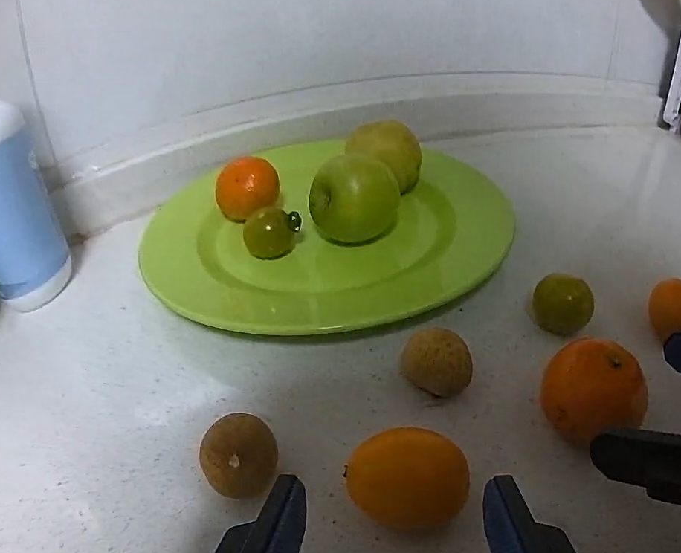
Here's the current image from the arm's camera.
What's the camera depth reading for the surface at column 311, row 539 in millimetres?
approximately 129 mm
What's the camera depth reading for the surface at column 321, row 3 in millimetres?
approximately 318 mm
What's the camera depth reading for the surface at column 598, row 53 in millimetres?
approximately 441 mm
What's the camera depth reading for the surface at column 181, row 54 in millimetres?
approximately 299 mm
